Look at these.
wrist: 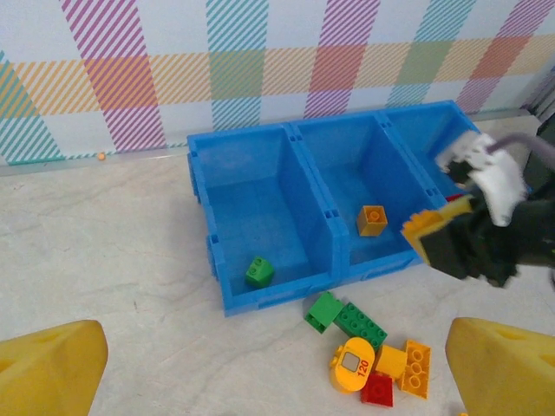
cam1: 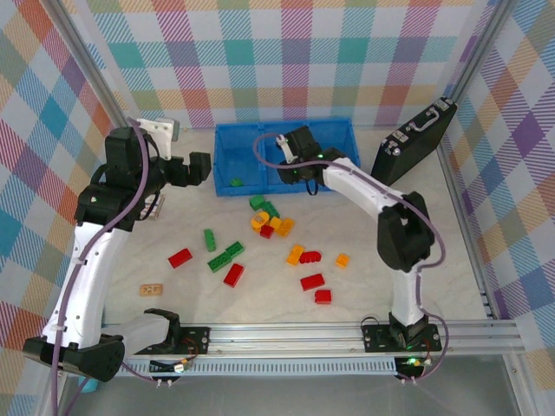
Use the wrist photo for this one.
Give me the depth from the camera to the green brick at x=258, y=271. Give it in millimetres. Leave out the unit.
461
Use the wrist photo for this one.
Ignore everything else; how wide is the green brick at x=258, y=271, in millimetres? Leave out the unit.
39
